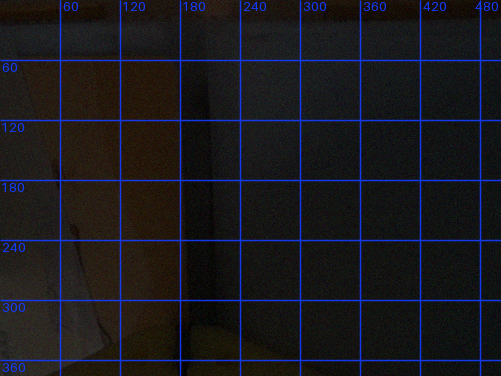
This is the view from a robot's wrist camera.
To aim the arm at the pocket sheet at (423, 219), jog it 1.1 inches right and 1.3 inches up.
